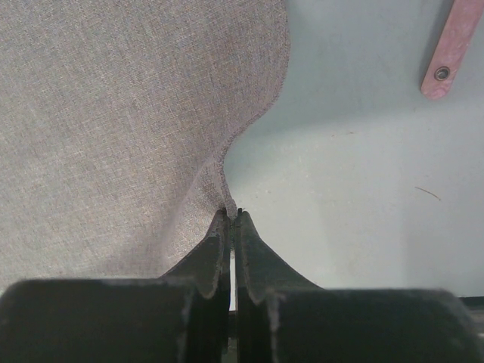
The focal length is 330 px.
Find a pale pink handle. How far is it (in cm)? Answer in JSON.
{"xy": [463, 22], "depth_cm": 13.6}
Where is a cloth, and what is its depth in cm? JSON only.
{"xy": [88, 98], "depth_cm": 20.2}
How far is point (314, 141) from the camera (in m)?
0.180
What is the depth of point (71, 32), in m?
0.186
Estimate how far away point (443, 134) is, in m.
0.162
